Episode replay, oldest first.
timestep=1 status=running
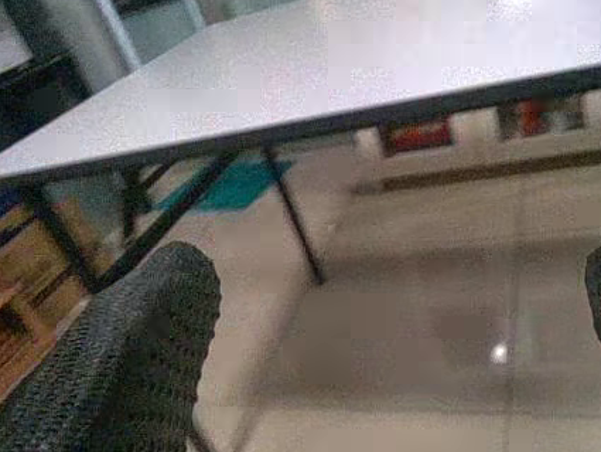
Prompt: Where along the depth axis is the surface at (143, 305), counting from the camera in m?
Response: About 0.078 m.

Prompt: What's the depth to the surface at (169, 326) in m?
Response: About 0.083 m.

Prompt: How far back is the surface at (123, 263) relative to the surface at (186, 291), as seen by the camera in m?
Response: About 0.800 m.

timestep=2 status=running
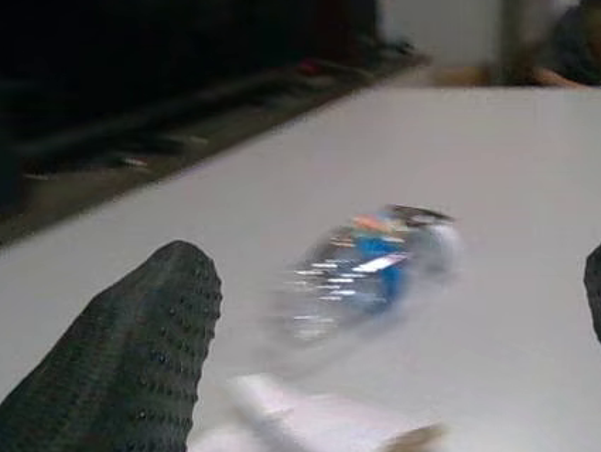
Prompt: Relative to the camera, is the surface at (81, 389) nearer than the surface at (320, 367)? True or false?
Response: True.

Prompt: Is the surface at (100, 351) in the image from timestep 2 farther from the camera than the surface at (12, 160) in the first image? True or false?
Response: False.

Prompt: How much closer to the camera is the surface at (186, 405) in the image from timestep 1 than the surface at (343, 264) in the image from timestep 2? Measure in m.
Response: 0.290 m.

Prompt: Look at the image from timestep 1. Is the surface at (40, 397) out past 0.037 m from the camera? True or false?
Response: True.

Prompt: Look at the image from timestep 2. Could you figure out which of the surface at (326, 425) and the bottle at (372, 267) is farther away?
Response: The bottle at (372, 267).

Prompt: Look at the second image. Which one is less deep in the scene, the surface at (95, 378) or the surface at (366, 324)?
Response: The surface at (95, 378).

